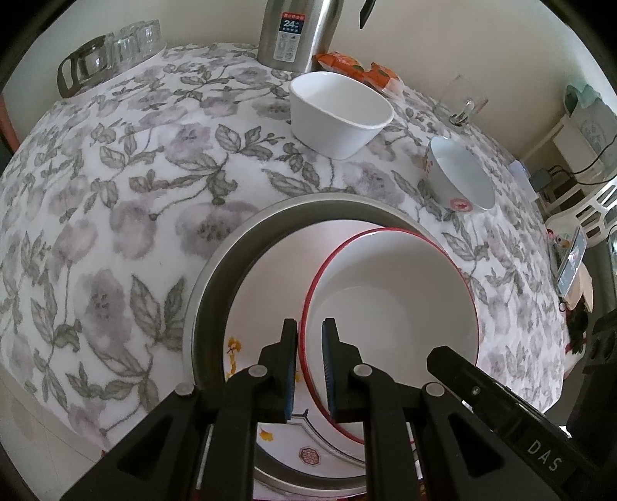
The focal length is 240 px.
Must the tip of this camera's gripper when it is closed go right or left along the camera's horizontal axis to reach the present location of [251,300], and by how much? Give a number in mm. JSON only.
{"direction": "left", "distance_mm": 32}

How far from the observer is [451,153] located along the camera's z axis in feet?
0.83

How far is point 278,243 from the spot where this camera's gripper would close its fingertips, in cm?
5.3

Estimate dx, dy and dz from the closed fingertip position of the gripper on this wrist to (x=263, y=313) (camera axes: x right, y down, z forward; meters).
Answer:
(-0.025, -0.007, 0.004)

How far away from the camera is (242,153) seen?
0.22 meters

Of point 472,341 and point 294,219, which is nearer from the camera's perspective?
point 472,341

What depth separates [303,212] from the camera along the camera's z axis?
173 mm

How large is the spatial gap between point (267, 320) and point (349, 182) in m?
0.17

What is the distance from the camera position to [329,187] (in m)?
0.23

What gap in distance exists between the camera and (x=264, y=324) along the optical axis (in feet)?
0.44

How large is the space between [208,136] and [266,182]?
0.10m

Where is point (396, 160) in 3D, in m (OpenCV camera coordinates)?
(0.114, -0.135, 0.270)

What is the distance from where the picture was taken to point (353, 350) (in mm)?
93

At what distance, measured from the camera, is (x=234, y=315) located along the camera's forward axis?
12.6 centimetres

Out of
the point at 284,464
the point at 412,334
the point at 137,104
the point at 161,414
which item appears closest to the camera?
the point at 161,414

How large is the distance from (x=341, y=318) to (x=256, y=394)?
3.74 inches

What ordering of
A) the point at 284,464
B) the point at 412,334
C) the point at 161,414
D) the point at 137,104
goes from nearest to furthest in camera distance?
the point at 161,414 < the point at 284,464 < the point at 412,334 < the point at 137,104

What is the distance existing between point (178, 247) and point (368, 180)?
200mm

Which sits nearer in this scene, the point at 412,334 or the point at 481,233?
the point at 412,334

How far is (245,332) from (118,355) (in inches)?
4.61

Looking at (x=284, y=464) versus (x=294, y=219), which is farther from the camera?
(x=294, y=219)

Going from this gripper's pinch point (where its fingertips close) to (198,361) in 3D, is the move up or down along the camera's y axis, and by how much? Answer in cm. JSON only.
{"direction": "down", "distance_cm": 2.2}

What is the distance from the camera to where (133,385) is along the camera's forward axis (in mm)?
127

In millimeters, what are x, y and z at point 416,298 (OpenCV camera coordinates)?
(75, 23, 150)

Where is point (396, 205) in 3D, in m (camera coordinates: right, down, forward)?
(0.095, -0.064, 0.237)

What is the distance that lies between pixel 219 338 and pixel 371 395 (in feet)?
0.32

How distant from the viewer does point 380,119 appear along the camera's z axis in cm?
22.0
